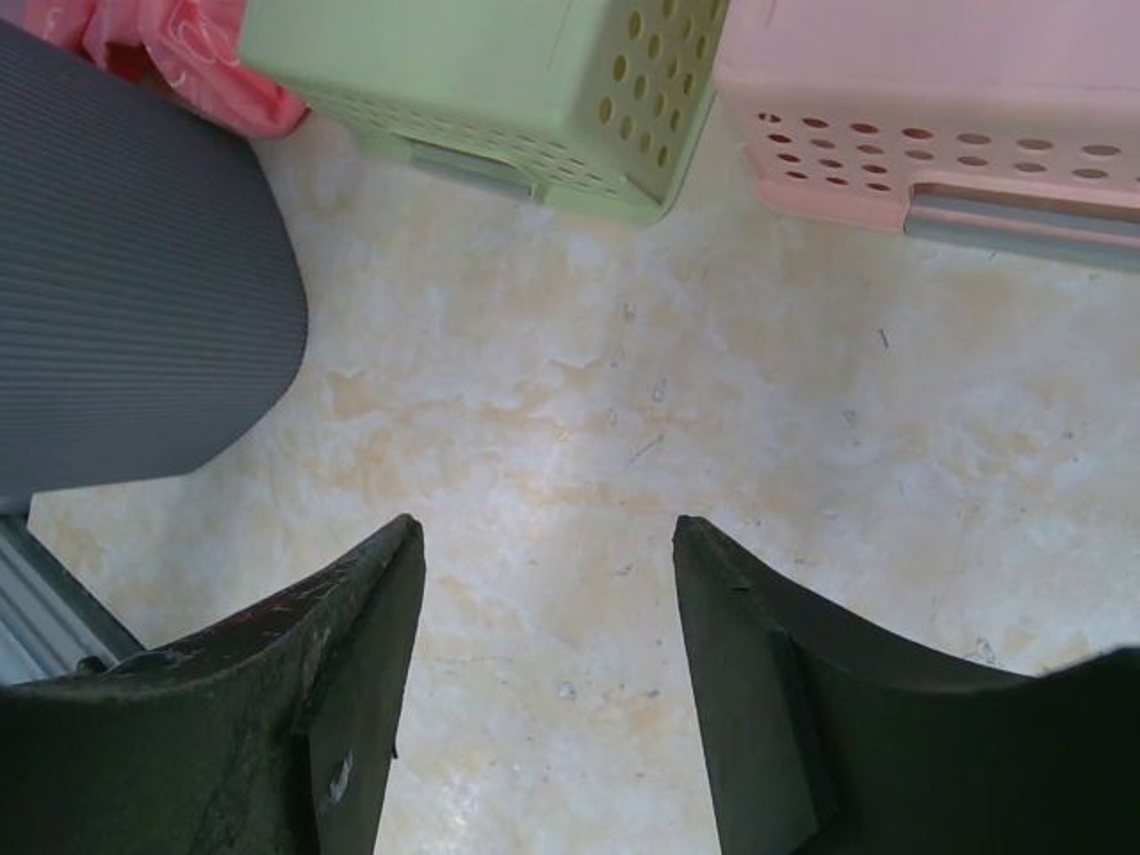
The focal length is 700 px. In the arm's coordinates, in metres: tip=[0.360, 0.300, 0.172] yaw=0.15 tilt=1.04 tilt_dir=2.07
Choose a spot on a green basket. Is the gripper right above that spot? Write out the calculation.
Green basket: pixel (572, 102)
Spot straight below the gripper: (746, 506)
Gap right in the picture: about -0.032 m
Gap up in the picture: about 0.135 m
Picture right, in the arm's axes = (cos(yaw), sin(yaw)) = (cos(0.15), sin(0.15)) = (0.989, 0.149)
Picture up, in the arm's axes = (-sin(yaw), cos(yaw)) = (-0.149, 0.989)
Move = gap right * picture right + gap up * picture up = -0.032 * (0.989, 0.149) + 0.135 * (-0.149, 0.989) = (-0.052, 0.129) m
Target = tip + move = (0.360, 0.300) + (-0.052, 0.129) = (0.308, 0.429) m
Distance to move = sqrt((-0.052)^2 + 0.129^2) = 0.139 m
Lined up (within 0.02 m)? 0.139 >= 0.02, so no
